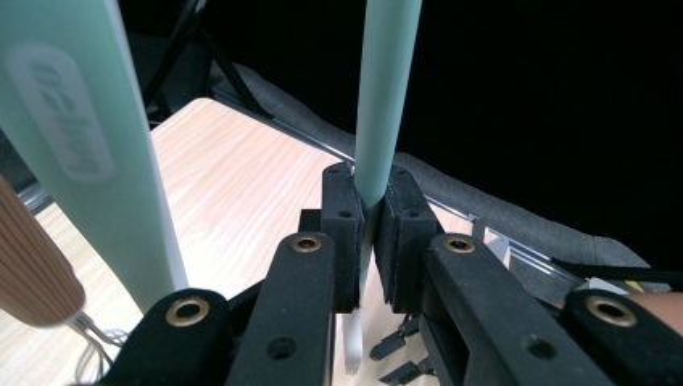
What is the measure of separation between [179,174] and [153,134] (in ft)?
0.32

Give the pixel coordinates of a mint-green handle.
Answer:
(79, 145)

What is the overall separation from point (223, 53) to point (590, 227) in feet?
5.29

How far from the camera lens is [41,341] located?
35.1 cm

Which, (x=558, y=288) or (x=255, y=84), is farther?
(x=255, y=84)

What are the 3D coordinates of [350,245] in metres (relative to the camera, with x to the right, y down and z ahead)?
(0.002, 0.013, 0.084)

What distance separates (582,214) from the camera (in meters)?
1.40

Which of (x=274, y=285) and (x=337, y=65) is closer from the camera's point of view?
(x=274, y=285)

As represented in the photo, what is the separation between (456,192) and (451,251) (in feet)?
4.95

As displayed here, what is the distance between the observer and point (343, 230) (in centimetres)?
8.4

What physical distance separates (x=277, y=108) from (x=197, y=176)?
1.17 m

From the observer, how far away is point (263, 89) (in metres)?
1.64

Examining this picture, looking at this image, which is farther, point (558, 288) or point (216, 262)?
point (558, 288)

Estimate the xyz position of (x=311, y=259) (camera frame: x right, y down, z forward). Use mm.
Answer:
(-6, 14, 71)

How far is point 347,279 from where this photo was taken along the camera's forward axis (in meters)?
0.08

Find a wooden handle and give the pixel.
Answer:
(31, 272)

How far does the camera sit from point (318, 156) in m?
0.60

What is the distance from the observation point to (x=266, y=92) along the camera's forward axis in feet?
5.38

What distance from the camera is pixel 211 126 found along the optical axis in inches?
23.36
